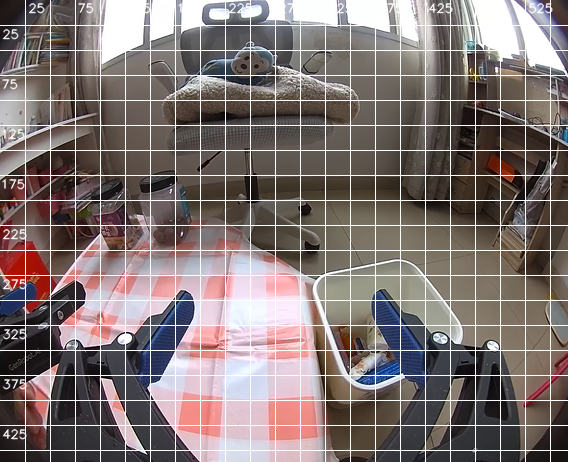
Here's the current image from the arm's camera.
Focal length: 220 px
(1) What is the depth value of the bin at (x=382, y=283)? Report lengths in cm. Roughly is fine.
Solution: roughly 41 centimetres
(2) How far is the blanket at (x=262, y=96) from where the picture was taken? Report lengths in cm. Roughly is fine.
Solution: roughly 46 centimetres
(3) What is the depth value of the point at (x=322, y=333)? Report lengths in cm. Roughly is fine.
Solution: roughly 29 centimetres
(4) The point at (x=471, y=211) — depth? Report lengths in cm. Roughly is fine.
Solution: roughly 111 centimetres
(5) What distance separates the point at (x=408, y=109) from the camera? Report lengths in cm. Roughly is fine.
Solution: roughly 110 centimetres
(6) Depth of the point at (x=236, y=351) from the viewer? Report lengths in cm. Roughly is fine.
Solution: roughly 26 centimetres
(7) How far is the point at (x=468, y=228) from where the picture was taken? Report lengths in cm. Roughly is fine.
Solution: roughly 96 centimetres
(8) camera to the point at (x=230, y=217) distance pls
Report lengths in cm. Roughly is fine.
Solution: roughly 88 centimetres
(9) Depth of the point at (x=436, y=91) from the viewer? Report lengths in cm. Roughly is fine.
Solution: roughly 78 centimetres
